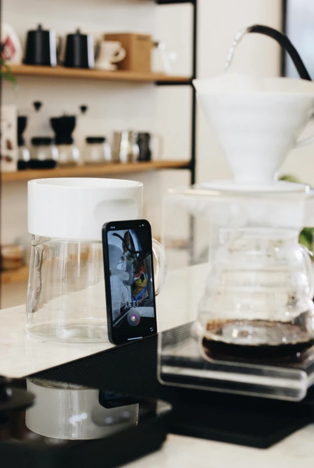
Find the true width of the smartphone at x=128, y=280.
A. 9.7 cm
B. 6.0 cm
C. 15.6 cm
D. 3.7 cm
B

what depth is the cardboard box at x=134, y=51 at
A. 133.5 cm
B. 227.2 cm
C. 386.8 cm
C

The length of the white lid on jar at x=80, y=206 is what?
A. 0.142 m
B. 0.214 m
A

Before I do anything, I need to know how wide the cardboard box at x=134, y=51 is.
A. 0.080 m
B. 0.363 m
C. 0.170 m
C

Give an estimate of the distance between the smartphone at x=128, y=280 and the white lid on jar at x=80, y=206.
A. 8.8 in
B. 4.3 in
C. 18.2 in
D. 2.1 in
B

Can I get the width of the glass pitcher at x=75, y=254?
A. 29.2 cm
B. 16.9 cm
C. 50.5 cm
B

